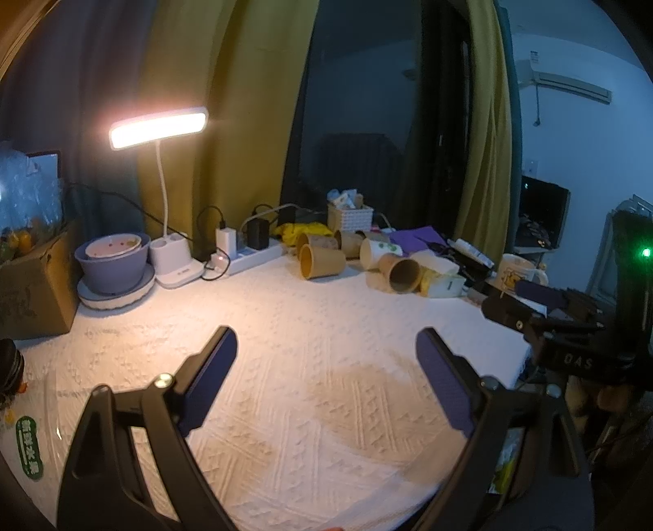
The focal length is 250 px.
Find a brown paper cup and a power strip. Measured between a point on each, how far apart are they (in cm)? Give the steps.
Brown paper cup: pixel (318, 262), depth ≈ 50.6 cm
Power strip: pixel (248, 259), depth ≈ 54.3 cm
Gap across the image ≈ 16.0 cm
Depth gap = 54.3 - 50.6 = 3.7 cm
Total distance = √(gap across the image² + depth gap²) = √(16.0² + 3.7²) = 16.4 cm
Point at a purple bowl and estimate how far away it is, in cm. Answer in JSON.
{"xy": [114, 275], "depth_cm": 32.5}
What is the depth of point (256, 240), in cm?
57.4
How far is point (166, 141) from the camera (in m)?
0.378
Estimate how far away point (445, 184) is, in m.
1.136
